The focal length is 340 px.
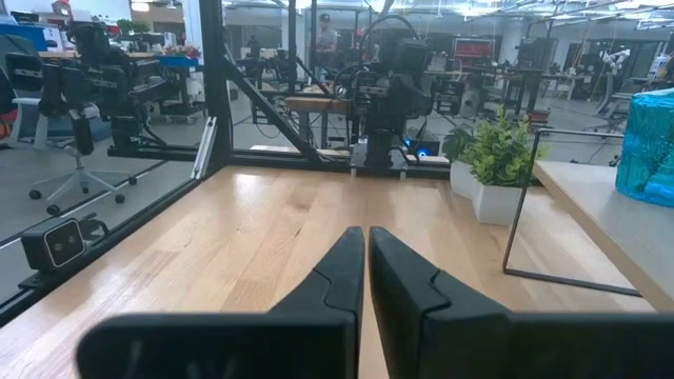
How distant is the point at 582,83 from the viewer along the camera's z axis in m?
3.89

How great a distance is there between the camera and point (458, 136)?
0.62m

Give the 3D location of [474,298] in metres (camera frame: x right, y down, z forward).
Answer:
(0.026, 0.021, 0.063)

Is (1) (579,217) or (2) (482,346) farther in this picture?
(1) (579,217)

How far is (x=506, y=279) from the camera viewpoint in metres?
0.41

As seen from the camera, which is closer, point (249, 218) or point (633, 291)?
point (633, 291)

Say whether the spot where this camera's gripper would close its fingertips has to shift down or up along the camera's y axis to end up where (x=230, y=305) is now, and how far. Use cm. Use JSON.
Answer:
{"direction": "down", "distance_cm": 10.3}

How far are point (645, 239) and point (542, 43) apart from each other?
466.2cm

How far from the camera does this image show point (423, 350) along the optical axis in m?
0.06

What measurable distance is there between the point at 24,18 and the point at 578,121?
572.7cm

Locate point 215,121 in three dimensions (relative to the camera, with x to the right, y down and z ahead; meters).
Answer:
(-0.261, -0.141, 0.740)

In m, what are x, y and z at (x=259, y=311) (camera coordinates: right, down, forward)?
(-0.076, 0.125, 0.341)

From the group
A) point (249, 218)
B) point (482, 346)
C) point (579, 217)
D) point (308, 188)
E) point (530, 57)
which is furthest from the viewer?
point (530, 57)

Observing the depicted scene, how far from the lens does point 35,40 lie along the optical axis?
8.645ft

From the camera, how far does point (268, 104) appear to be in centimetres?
73.2

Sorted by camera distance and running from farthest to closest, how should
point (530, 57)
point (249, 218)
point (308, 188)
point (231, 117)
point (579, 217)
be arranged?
1. point (530, 57)
2. point (231, 117)
3. point (308, 188)
4. point (249, 218)
5. point (579, 217)

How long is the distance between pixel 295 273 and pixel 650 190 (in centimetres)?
33.8

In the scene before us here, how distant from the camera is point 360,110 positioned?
71.1cm

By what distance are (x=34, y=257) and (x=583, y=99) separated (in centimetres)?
490.5

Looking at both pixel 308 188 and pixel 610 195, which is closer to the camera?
pixel 610 195

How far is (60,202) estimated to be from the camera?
2312 mm

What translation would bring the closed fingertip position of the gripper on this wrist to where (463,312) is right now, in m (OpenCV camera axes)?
(0.011, 0.003, -0.052)

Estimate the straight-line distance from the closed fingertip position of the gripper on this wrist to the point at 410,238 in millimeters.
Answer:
401

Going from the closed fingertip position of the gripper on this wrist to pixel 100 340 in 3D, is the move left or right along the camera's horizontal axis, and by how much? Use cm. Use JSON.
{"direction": "left", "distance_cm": 3.3}

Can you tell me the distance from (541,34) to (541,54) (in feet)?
0.72

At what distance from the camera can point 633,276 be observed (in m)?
0.18

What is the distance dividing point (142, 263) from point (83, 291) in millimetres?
64
